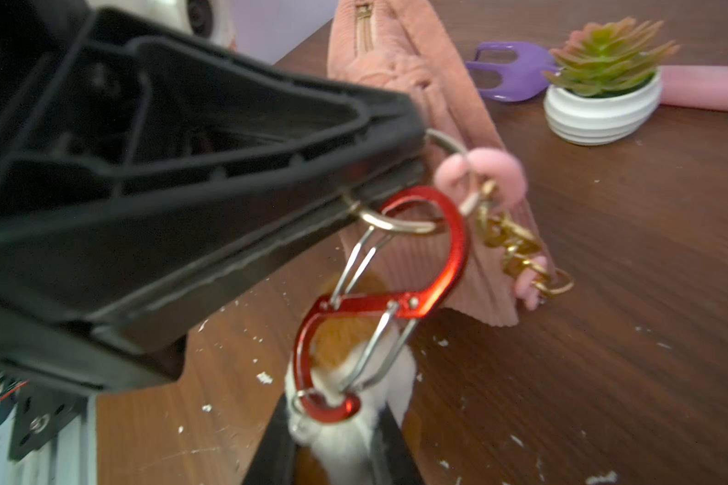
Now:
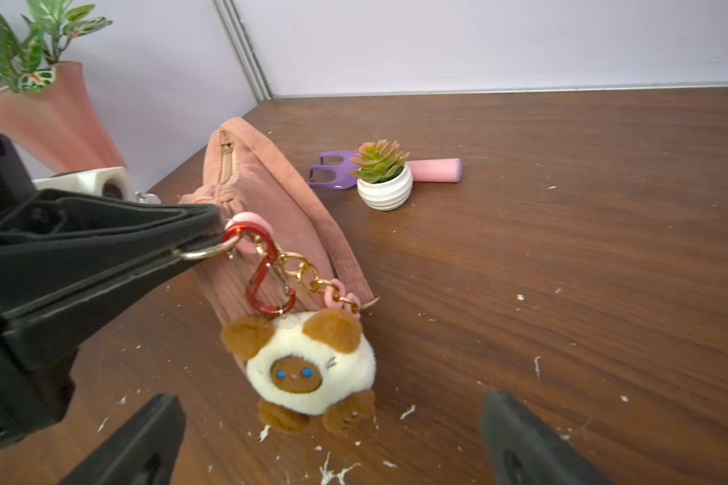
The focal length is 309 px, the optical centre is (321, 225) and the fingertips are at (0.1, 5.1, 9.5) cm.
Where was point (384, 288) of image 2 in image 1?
[572, 269]
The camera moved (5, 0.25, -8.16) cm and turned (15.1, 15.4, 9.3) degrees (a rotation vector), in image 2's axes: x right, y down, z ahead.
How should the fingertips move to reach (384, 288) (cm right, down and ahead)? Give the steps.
Same point in image 1: (572, 269)
Lens distortion: small
With the camera's turn undone = (572, 269) rotated by (-15.1, -15.4, -9.3) degrees = (475, 311)
Shift in x = 475 - 384 = 91 px
Pixels from centre = 475 - 321 = 154 px
Depth = (focal length · move right - pixels from centre · move ahead) / shift = (309 · 5 - 154 · (-8.16)) / 91 = (1545 - (-1256.64)) / 91 = 2801.64 / 91 = 30.8 cm
Right of the camera ≈ 6.2 cm
Down from the camera ≈ 5.9 cm
From the fingertips = (right, down, depth) - fingertips = (6.2, 5.9, 30.8) - (0.1, 5.1, 9.5) = (6.1, 0.8, 21.3) cm
Between the fingers? no
